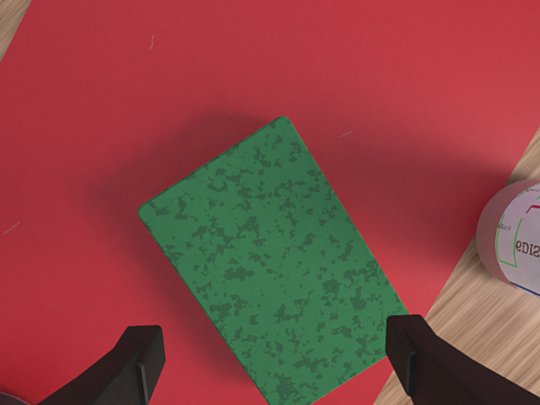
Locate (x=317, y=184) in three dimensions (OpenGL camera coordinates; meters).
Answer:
(0.020, 0.008, -0.157)

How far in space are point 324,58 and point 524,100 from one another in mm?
101

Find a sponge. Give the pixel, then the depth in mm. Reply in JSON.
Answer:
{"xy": [277, 265], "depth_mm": 159}

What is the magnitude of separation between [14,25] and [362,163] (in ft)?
0.561

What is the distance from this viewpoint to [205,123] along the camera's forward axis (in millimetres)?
176

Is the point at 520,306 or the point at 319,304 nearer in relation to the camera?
the point at 319,304

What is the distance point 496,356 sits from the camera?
0.196 m

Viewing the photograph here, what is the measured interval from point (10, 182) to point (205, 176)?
96mm

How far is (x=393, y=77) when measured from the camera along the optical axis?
0.585 feet

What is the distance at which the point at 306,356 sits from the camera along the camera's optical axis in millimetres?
164

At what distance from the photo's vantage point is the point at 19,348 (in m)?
0.181

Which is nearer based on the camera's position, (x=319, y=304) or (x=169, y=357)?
(x=319, y=304)

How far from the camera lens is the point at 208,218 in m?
0.156

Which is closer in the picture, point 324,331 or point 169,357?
point 324,331

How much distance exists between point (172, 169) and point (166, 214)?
30 millimetres

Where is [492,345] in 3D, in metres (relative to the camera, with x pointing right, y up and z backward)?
(0.116, -0.075, -0.196)

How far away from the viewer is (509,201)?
173 mm

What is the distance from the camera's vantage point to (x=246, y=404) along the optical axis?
0.624 feet
